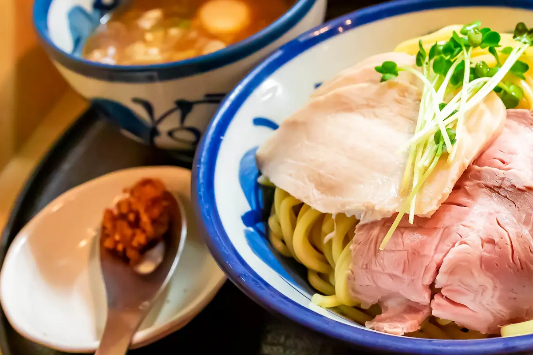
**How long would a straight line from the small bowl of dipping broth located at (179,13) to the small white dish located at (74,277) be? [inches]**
approx 6 in

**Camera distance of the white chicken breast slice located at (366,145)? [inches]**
The depth is 12 in.

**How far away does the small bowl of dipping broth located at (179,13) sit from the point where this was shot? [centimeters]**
42 cm, roughly.

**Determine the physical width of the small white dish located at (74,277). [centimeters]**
Approximately 9 cm.

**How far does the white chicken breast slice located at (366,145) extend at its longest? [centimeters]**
Around 9 cm, longest side.

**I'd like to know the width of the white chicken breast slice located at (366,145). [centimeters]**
Maybe 6 cm.

